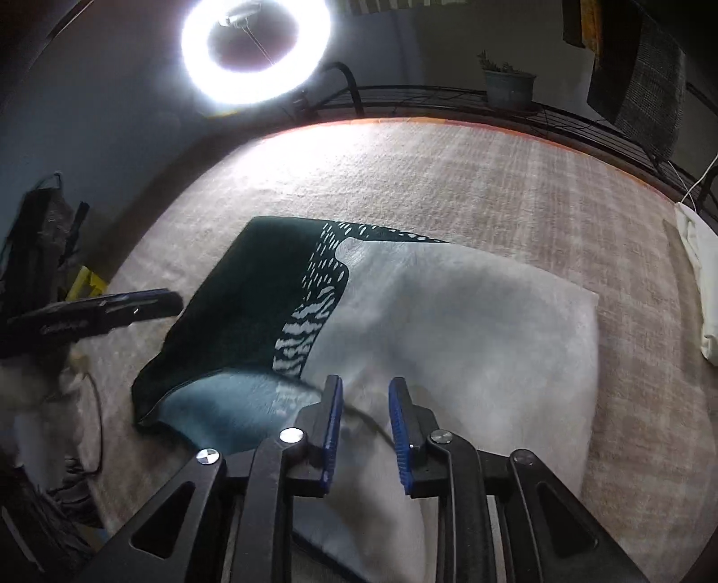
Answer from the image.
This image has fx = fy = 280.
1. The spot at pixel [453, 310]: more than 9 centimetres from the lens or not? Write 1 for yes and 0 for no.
1
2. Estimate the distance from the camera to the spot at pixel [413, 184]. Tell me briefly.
Estimated at 24.0 centimetres.
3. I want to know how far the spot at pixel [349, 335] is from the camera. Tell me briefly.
Somewhere near 15.8 centimetres.
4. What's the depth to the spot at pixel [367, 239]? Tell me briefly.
That's 18.8 centimetres.
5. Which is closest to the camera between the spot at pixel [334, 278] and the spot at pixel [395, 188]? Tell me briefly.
The spot at pixel [334, 278], I think.
